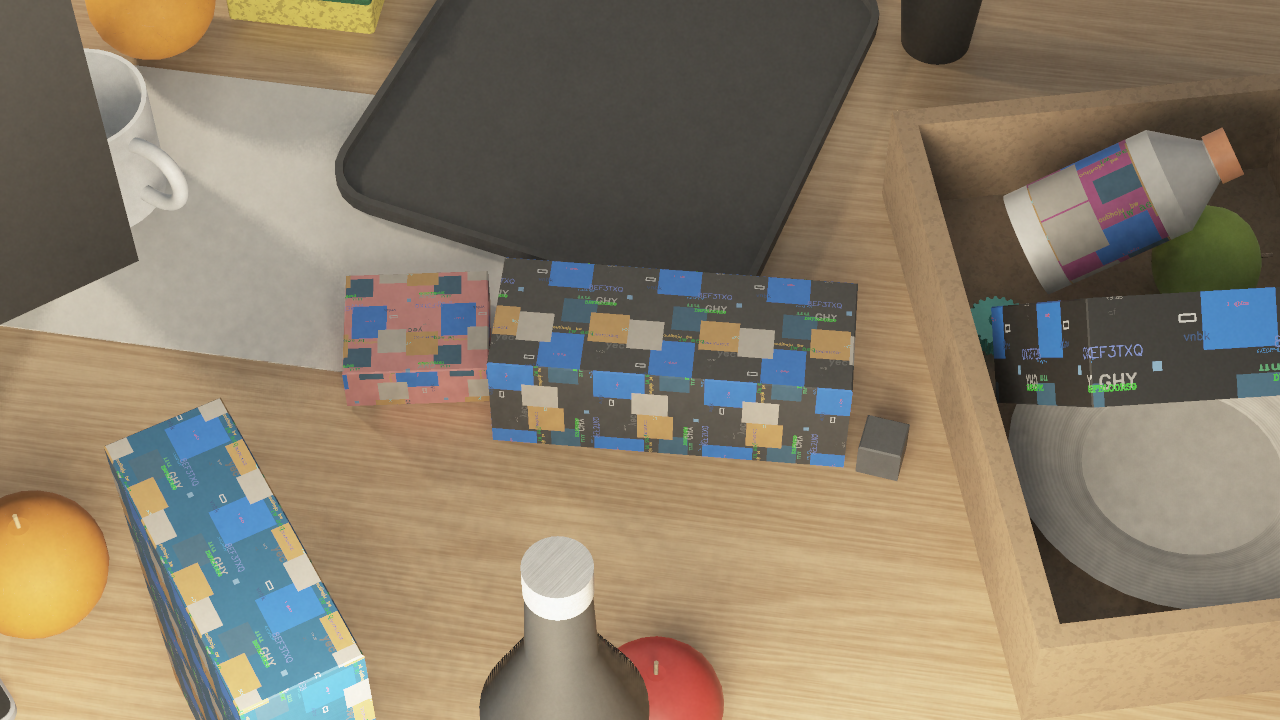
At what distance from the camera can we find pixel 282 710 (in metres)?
1.026

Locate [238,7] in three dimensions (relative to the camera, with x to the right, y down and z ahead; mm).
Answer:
(-268, -235, 1566)

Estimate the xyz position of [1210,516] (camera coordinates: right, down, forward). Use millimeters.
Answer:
(322, 88, 1325)

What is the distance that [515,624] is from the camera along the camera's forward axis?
1290mm

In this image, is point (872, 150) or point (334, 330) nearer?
point (334, 330)

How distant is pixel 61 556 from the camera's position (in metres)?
1.238

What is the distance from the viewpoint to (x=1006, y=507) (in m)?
1.247

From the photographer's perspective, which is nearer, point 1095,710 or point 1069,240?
point 1095,710

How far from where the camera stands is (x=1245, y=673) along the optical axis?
1245 mm

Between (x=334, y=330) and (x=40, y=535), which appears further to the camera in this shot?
(x=334, y=330)

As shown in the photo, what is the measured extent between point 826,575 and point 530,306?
0.225 m

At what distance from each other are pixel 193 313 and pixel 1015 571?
0.524 meters

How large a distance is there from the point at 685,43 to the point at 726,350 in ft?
1.056

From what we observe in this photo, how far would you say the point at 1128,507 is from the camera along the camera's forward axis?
1.329 m

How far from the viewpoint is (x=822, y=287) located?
1.340 meters

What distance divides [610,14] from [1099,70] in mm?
327

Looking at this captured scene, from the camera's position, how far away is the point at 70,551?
1242 mm
